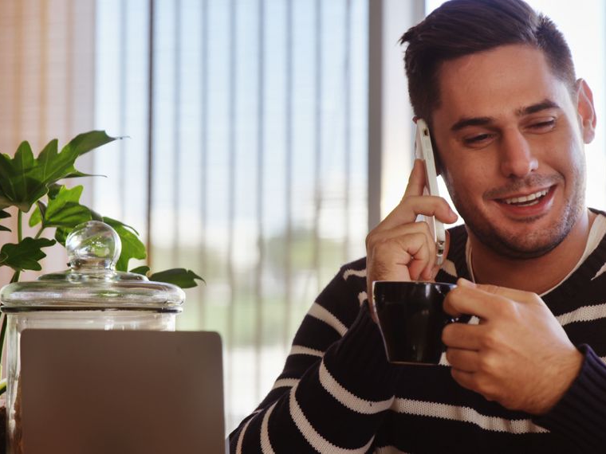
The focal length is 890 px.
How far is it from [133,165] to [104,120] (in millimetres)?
193

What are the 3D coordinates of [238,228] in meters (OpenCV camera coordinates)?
(-0.22, 0.01, 3.08)

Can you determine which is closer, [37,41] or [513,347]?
[513,347]

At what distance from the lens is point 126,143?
3167mm

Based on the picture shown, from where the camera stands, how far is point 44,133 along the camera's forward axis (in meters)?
3.18

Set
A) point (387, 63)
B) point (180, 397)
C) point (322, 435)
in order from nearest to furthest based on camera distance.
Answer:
point (180, 397)
point (322, 435)
point (387, 63)

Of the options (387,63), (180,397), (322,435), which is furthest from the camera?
(387,63)

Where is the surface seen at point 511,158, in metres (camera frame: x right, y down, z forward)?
(0.29, -0.09, 1.23)

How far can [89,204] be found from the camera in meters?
3.20

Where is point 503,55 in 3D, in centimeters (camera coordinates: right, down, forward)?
(28, -24, 126)

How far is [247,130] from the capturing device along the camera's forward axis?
309 cm

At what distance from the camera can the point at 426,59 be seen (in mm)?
1352

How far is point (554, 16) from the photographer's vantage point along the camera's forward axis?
2.71m

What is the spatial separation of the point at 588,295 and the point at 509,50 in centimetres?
36

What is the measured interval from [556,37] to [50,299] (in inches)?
31.9

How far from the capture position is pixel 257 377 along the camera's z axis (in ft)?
10.0

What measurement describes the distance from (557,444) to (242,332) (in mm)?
1995

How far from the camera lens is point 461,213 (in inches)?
52.7

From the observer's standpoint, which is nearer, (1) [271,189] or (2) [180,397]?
(2) [180,397]

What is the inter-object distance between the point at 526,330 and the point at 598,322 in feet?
1.32

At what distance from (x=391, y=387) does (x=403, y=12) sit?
2.05m

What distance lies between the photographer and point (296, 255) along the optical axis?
9.92ft

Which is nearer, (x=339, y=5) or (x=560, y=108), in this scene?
(x=560, y=108)
